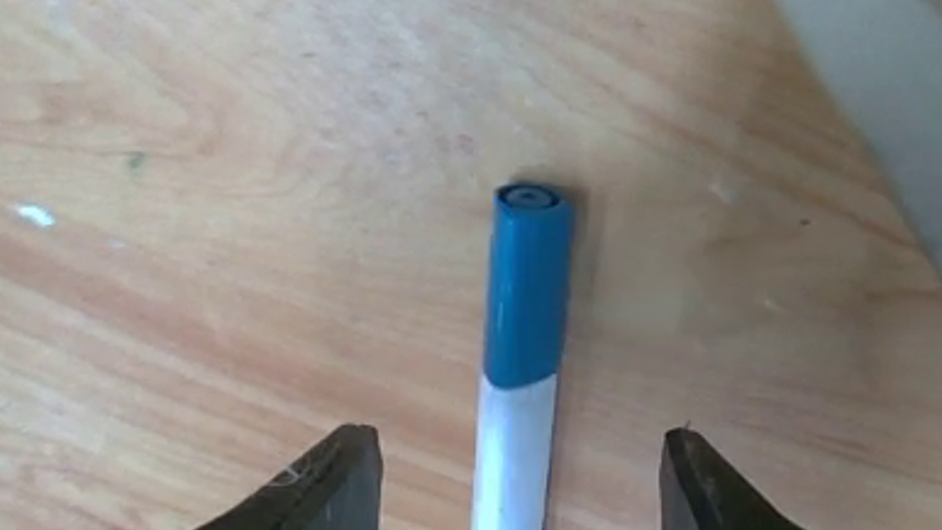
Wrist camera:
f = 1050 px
length of the blue cap: 32 mm
